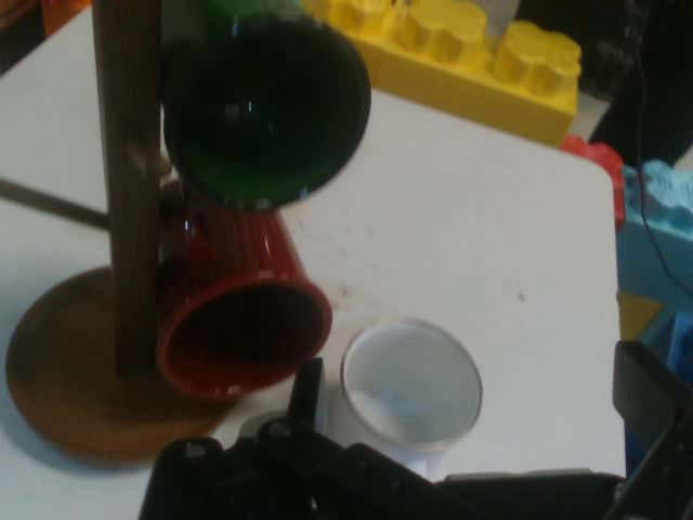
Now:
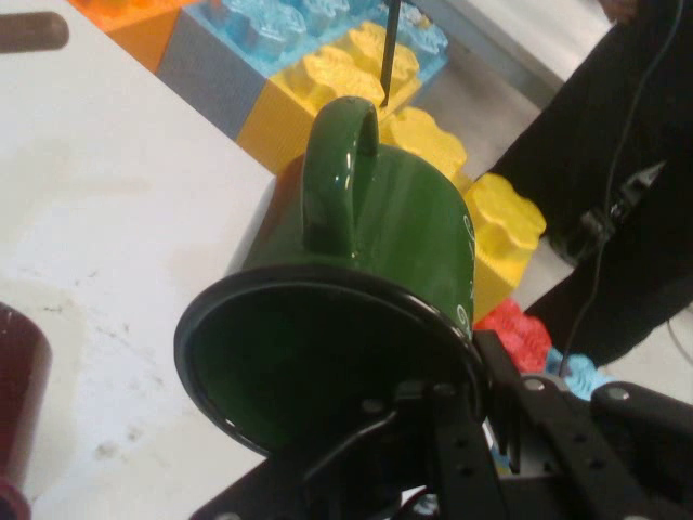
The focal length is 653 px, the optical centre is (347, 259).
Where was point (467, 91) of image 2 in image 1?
out of view
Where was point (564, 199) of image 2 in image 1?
[588, 21]
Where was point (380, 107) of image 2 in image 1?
[392, 4]
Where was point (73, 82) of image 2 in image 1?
hidden
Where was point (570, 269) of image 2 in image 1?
[606, 104]
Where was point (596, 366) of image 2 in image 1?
[669, 164]
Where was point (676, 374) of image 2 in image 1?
out of view
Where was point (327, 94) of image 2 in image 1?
[344, 8]
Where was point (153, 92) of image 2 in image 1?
hidden
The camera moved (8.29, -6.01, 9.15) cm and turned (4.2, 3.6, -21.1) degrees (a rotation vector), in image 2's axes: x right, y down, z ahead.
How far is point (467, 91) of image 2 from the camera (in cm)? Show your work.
Same point in image 1: out of view, so can't triangulate
Depth: about 254.2 cm
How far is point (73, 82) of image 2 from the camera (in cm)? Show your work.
Same point in image 1: hidden, so can't triangulate
Depth: about 56.8 cm
